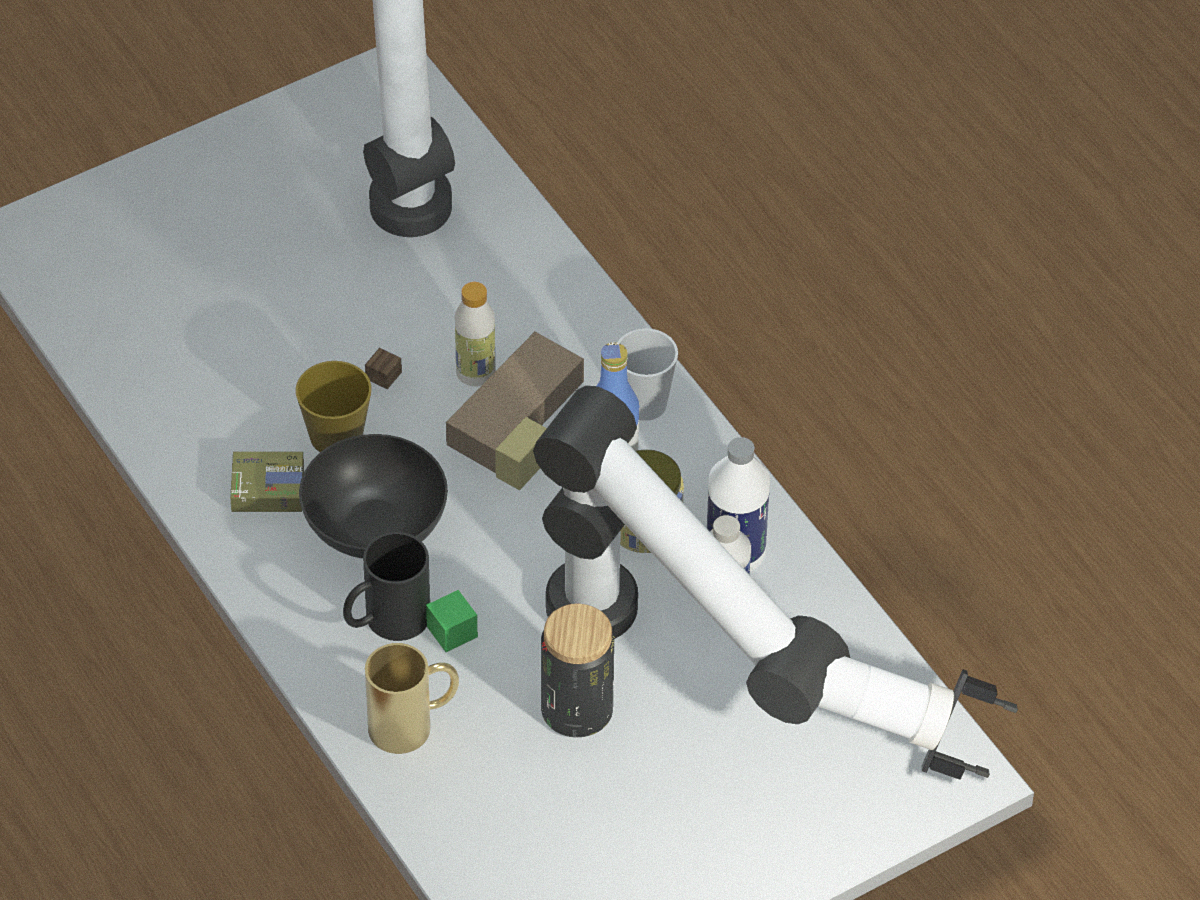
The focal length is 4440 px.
The depth at the box at (266,481) is 5.2 m.
The image puts the bowl at (372,491) at a depth of 5.2 m.
The real-world distance between the bowl at (372,491) and the jar at (577,670) is approximately 0.4 m.
